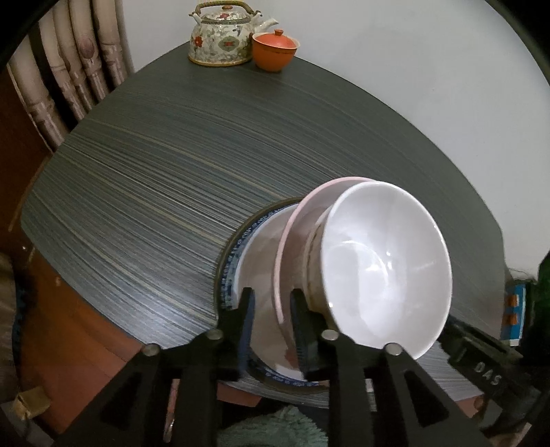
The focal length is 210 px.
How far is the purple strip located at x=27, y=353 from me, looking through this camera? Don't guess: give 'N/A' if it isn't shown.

N/A

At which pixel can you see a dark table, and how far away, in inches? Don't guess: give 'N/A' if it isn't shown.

x=165, y=193, 8.3 inches

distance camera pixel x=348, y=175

About 10.9 inches.

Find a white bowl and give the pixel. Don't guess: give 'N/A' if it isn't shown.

x=385, y=261

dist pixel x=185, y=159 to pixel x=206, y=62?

Just about 9.7 inches.

